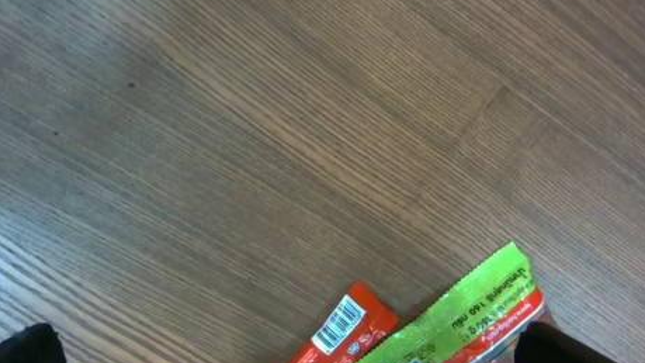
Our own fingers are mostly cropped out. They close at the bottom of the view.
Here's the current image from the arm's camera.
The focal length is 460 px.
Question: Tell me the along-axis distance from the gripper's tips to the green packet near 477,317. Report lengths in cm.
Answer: 13.4 centimetres

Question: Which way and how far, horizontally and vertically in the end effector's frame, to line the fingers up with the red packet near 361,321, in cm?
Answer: right: 4.0 centimetres and down: 11.3 centimetres

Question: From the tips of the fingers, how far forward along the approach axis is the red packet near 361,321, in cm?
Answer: 13.2 centimetres

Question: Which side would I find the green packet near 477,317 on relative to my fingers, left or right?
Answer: right

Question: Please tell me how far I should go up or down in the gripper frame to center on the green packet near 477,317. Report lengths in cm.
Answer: down: 11.2 centimetres

